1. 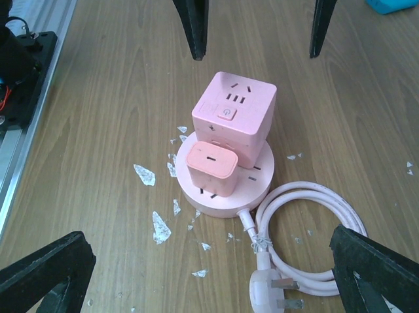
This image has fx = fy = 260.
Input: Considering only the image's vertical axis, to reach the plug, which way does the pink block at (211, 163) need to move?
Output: Up
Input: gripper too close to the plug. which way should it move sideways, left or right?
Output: Left
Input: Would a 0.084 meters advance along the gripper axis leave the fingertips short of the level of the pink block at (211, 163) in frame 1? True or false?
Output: True
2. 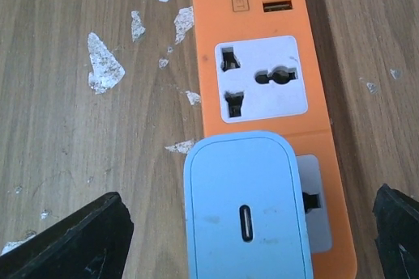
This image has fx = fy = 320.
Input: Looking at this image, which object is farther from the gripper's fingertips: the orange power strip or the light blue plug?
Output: The orange power strip
